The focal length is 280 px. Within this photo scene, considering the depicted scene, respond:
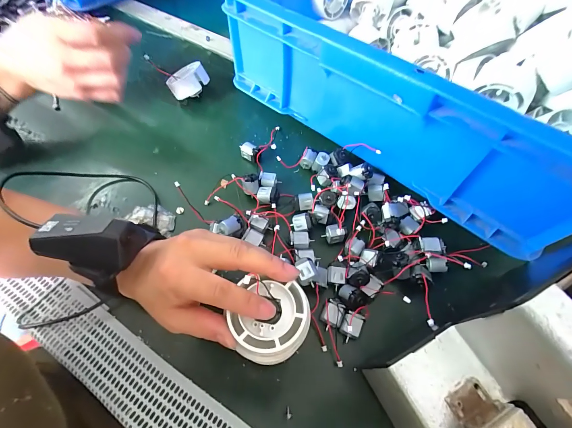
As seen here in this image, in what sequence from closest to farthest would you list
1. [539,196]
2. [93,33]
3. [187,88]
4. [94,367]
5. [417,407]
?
1. [417,407]
2. [539,196]
3. [94,367]
4. [93,33]
5. [187,88]

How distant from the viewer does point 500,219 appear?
258 millimetres

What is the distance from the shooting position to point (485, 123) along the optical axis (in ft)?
0.687

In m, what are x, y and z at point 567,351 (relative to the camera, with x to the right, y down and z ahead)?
(0.128, 0.062, 0.129)

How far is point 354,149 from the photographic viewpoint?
32.5 cm

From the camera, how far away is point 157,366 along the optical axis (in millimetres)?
247

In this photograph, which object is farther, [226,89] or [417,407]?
[226,89]

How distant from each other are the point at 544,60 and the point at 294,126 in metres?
0.255

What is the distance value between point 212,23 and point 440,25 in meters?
0.531

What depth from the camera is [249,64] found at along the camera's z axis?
388 millimetres

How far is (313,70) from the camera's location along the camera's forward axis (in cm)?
30.5

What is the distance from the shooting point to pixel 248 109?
396 mm

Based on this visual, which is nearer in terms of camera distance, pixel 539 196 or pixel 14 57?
pixel 539 196

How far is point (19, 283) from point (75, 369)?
0.353 feet

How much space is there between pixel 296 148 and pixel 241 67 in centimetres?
15.4

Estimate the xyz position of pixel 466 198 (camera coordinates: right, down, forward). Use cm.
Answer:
(17.3, -1.5, 27.3)

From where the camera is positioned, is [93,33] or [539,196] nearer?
[539,196]

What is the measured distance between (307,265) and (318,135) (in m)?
0.180

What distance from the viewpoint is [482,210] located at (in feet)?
0.877

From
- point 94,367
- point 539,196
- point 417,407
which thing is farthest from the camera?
point 94,367

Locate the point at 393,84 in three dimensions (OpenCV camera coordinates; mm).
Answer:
(87, -105, 230)

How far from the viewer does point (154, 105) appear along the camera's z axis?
1.383 ft

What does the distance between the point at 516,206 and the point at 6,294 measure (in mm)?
469
